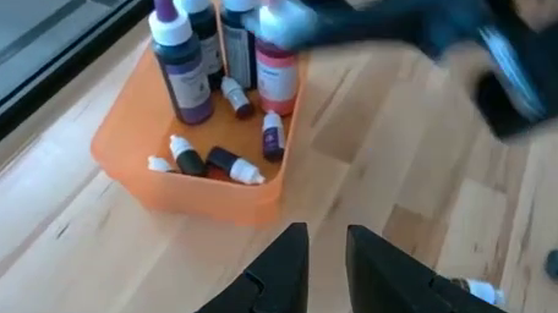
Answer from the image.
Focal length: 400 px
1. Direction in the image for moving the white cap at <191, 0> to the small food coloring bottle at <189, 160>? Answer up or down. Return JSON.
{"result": "down"}
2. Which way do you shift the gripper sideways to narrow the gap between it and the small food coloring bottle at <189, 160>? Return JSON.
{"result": "left"}
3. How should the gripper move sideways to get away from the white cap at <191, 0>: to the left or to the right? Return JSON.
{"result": "right"}
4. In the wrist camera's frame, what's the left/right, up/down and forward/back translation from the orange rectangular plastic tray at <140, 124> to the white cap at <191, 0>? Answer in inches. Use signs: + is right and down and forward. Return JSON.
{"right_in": 1.7, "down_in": -3.7, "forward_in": -0.4}
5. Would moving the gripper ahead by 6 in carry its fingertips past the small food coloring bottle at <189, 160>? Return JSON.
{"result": false}
